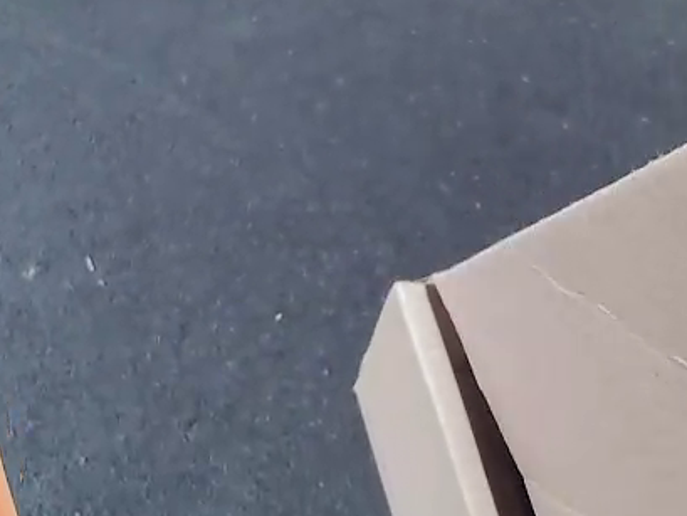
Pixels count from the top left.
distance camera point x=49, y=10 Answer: 31.8 cm
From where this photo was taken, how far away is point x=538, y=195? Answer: 30.4 cm
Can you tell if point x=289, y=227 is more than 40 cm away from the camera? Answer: no
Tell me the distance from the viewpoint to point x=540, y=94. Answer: 32.1 cm
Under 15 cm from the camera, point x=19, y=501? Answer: no
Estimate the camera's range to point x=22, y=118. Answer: 29.8 cm
